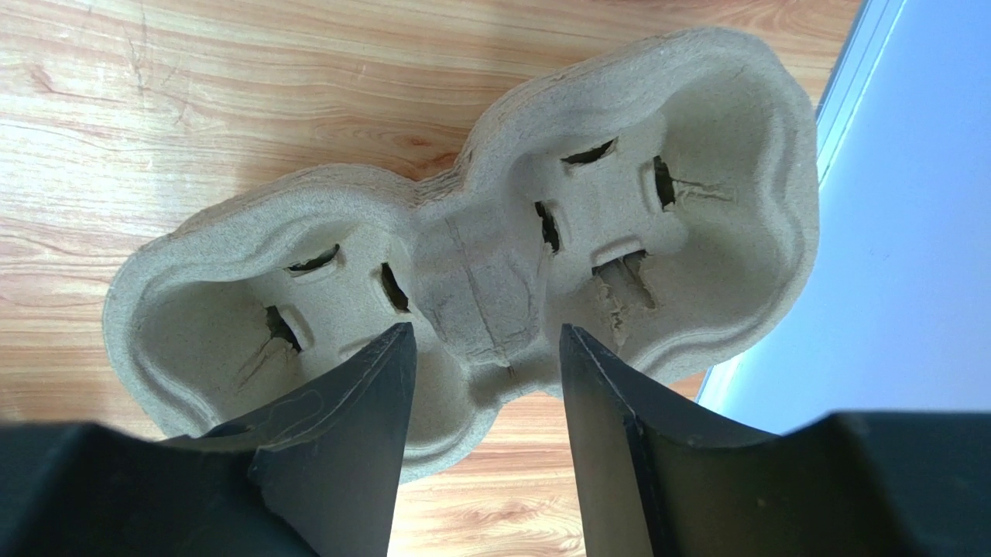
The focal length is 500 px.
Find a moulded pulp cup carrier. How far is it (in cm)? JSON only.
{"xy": [488, 249], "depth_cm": 13.4}
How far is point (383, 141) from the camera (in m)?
0.196
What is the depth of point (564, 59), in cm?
19.3
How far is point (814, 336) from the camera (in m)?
0.295
